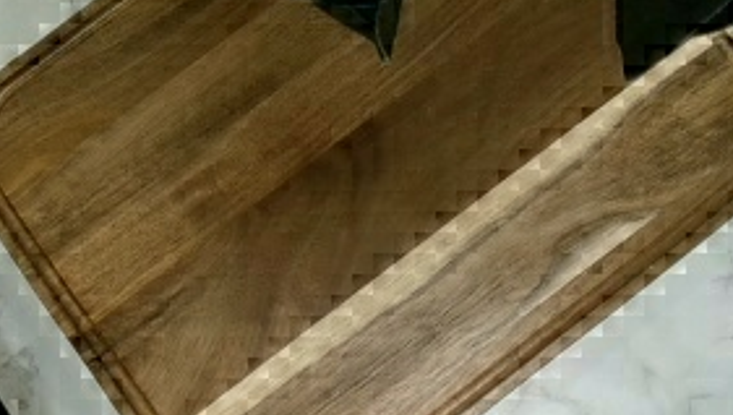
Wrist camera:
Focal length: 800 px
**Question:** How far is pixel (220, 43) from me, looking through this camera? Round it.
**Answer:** 45 centimeters

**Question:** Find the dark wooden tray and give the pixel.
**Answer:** (363, 238)

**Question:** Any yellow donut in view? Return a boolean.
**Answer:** false

